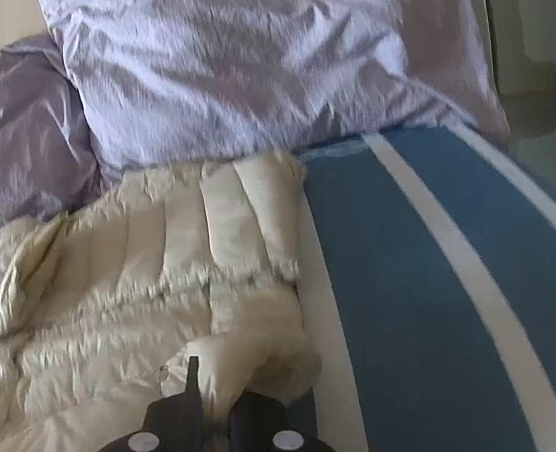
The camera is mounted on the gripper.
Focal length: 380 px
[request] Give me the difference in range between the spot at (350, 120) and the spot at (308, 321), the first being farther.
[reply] around 21.2 centimetres
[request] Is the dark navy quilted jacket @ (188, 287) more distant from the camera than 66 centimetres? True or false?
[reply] not in the image
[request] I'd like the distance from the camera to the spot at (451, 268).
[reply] around 29.0 centimetres
